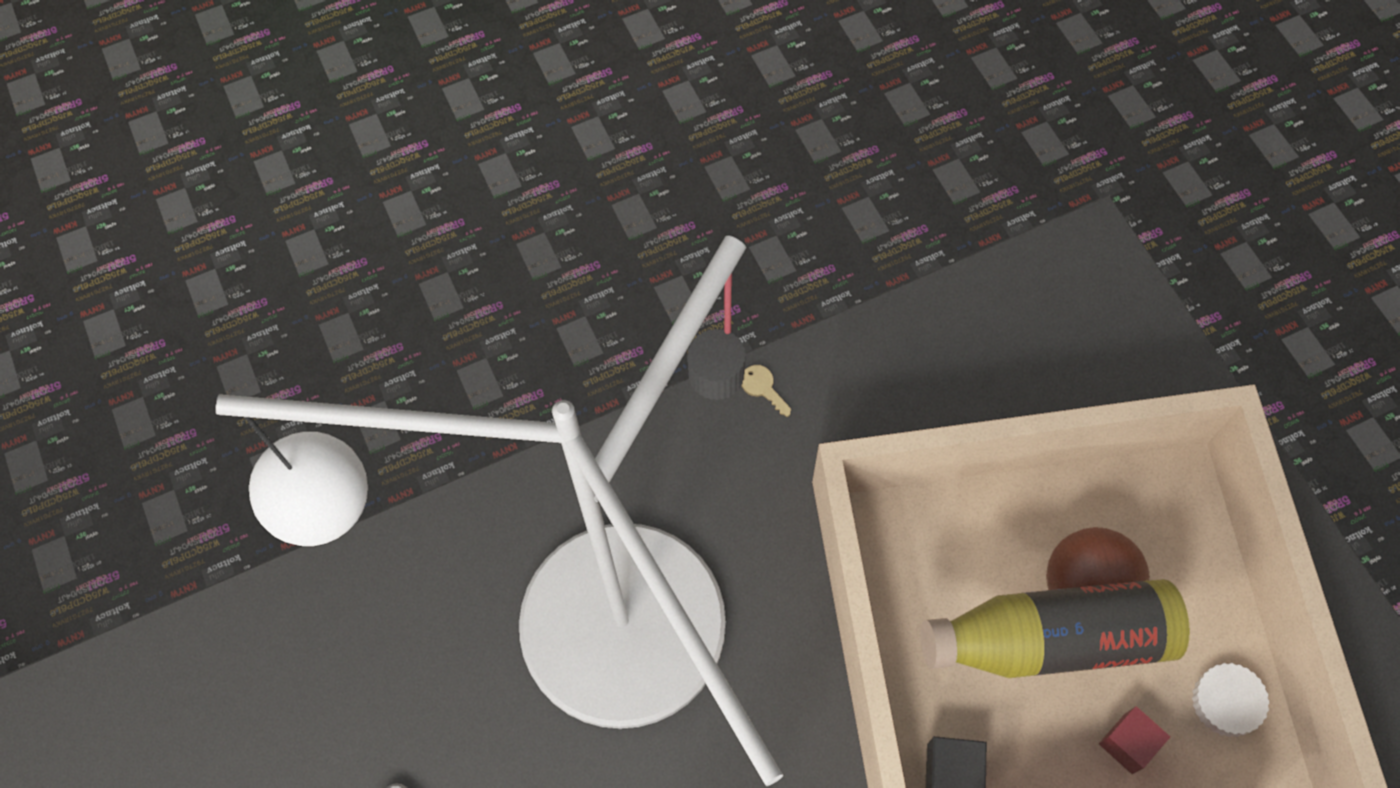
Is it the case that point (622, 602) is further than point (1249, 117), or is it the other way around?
point (1249, 117)

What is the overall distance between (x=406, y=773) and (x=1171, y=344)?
0.631m

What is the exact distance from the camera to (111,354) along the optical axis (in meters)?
1.980

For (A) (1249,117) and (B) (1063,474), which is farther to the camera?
(A) (1249,117)

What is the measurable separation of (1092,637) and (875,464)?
184 mm

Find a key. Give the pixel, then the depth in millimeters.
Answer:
[763,387], 1015 millimeters

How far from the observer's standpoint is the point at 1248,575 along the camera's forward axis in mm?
952

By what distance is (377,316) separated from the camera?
6.555ft

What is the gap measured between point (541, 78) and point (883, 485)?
1364mm

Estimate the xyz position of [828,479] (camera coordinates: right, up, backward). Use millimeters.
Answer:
(85, -57, -910)

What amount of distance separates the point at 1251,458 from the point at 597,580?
1.479 feet

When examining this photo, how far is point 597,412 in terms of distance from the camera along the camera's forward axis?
1.932 m

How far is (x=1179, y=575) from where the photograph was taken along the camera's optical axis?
954 mm

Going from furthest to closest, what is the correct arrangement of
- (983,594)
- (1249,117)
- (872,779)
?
(1249,117)
(983,594)
(872,779)

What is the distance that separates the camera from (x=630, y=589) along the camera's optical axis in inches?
37.20

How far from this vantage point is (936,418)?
39.64 inches

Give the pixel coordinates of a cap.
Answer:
[1230, 700]

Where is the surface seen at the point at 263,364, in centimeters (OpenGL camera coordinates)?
(-62.7, 4.2, -197.0)

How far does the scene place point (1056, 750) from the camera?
2.980 ft
